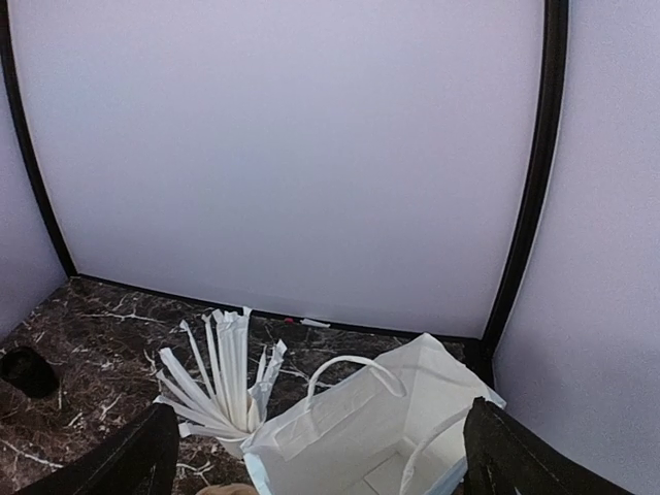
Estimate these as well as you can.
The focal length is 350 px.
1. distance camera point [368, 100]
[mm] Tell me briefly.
I'd say 509 mm.
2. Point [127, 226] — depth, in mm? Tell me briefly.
Roughly 783 mm.
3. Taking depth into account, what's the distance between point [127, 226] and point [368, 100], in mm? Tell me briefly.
It's about 638 mm.
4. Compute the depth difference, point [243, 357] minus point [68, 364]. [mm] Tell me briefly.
My estimate is -181 mm.
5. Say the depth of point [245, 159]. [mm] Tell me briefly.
Depth: 615 mm.
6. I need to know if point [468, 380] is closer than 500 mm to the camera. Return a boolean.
True
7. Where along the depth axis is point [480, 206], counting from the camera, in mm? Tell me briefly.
Roughly 548 mm from the viewpoint.
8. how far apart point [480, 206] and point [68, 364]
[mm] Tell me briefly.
roughly 889 mm
